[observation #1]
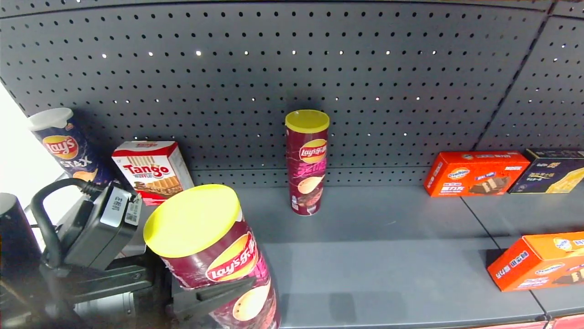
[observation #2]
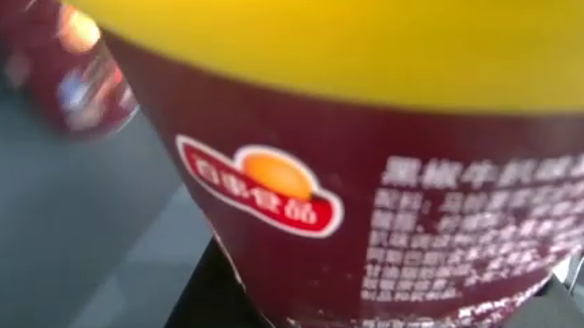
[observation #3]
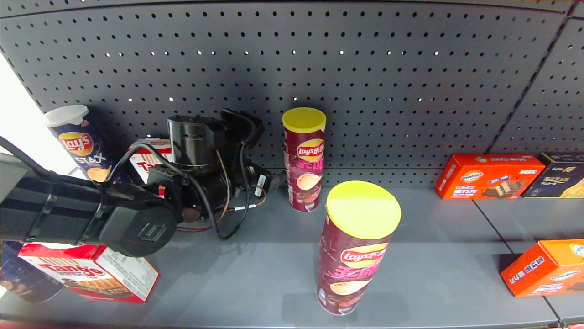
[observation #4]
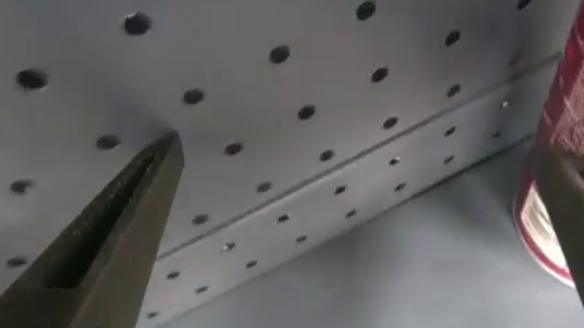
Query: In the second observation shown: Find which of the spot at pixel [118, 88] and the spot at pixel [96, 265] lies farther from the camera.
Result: It would be the spot at pixel [118, 88].
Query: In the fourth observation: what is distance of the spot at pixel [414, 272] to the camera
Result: Around 18.8 cm.
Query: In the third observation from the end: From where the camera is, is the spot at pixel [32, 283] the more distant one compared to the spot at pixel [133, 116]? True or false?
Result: false
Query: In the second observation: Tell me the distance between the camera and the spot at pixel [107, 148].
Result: Roughly 28.7 cm.
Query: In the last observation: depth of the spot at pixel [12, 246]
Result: Somewhere near 13.5 cm.
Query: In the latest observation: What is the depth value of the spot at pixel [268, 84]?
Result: That's 12.4 cm.
